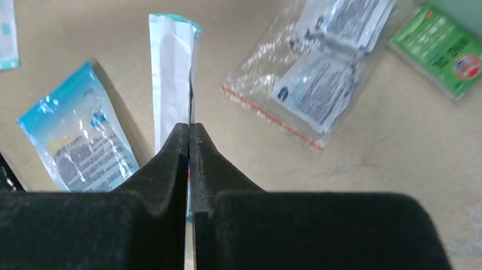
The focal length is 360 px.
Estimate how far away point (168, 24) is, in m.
0.144
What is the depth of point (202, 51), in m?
0.288
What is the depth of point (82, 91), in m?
0.308
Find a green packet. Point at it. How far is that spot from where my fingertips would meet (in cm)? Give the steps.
Where the fingertips would meet: pixel (188, 129), depth ≈ 15.0 cm
Green packet: pixel (440, 47), depth ≈ 22.6 cm
Ahead = object depth − fingertip depth = 22.6 − 15.0 = 7.6 cm
Right of the fingertips ≈ 16.0 cm
Down from the fingertips ≈ -4.5 cm
Distance = √(ahead² + right² + down²) = √(7.6² + 16.0² + (-4.5)²) = 18.3 cm
